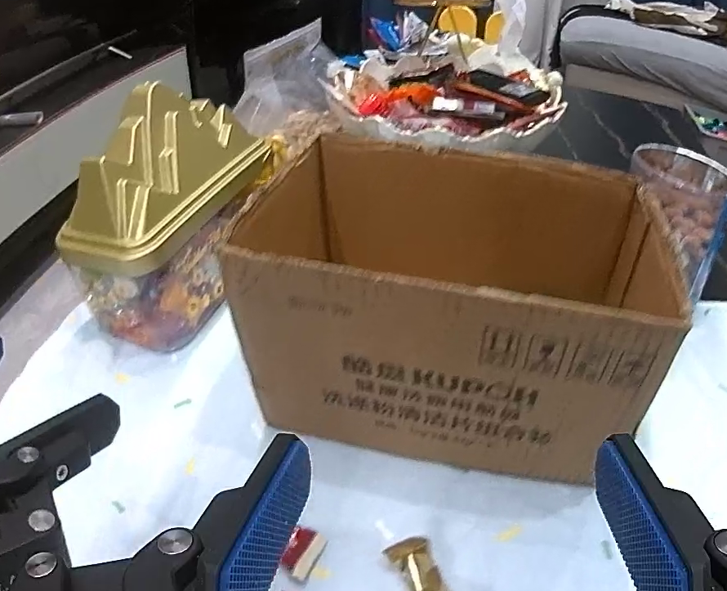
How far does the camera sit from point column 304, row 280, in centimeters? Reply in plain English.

Point column 304, row 280 appears at a camera distance of 23.7 cm.

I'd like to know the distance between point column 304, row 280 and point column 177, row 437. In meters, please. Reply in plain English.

The actual distance between point column 304, row 280 and point column 177, row 437 is close to 0.185 m.

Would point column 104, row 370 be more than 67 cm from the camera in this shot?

Nope

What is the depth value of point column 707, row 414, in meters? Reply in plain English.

The z-distance from the camera to point column 707, row 414 is 0.315 m.

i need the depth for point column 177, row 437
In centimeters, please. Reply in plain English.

The distance from the camera to point column 177, row 437 is 34.0 cm.

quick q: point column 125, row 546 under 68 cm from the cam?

Yep

